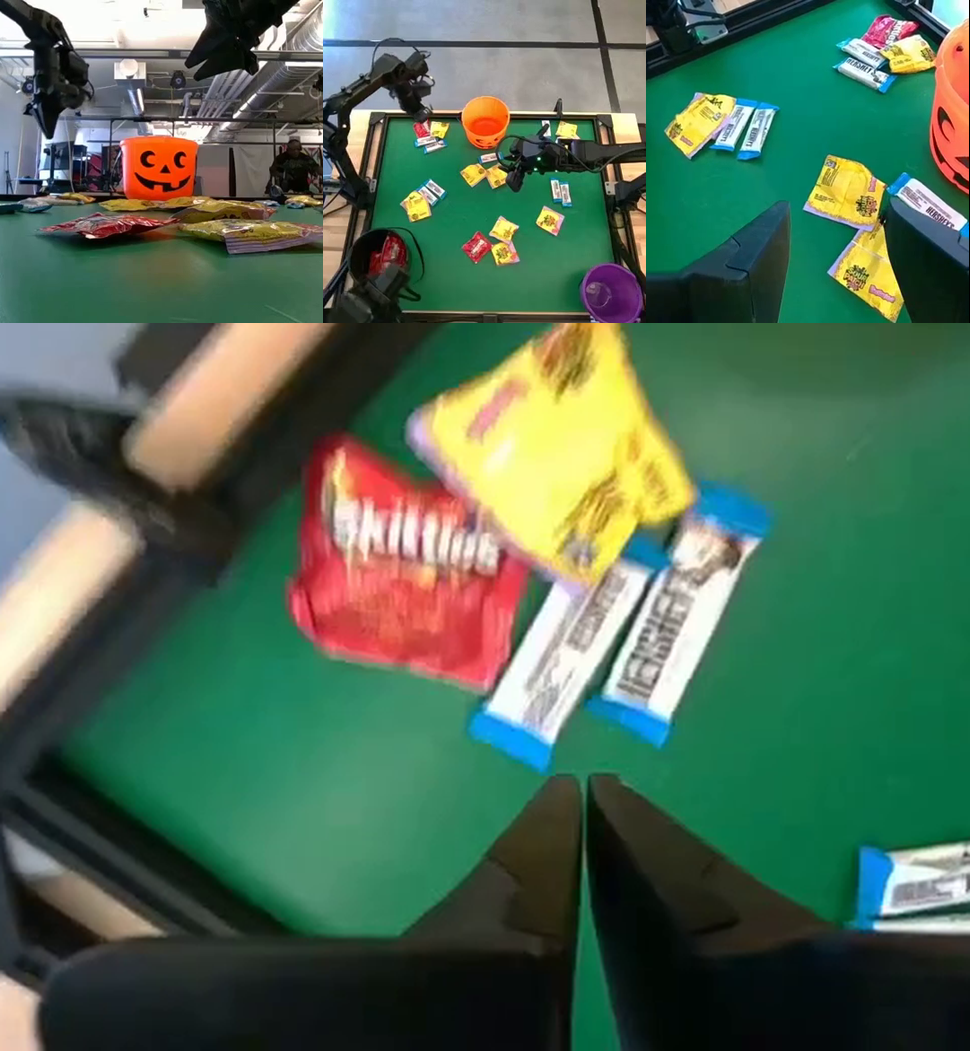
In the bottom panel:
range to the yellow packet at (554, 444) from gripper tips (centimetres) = 14
